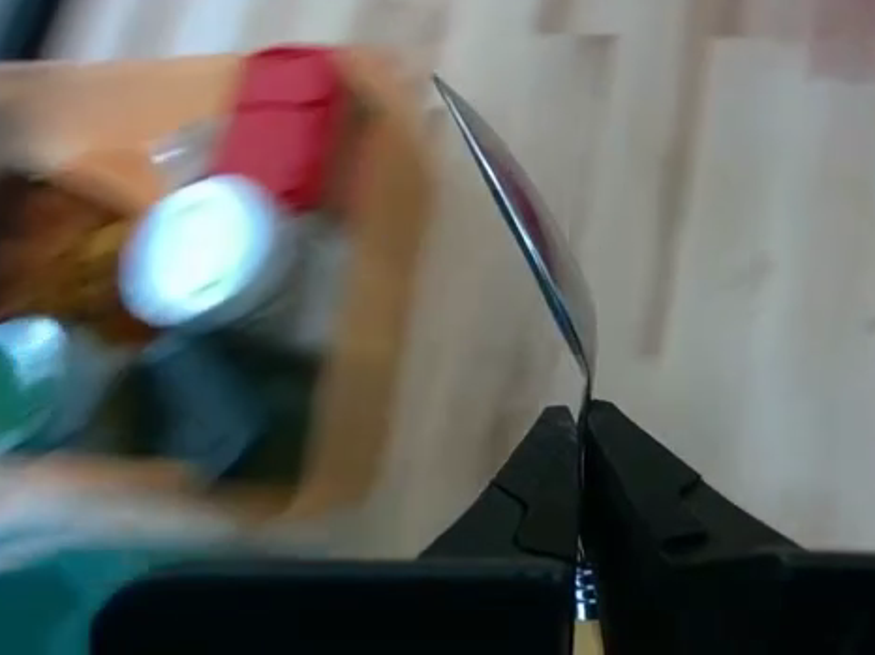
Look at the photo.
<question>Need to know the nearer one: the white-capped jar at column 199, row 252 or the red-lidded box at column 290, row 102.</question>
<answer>Closer: the white-capped jar</answer>
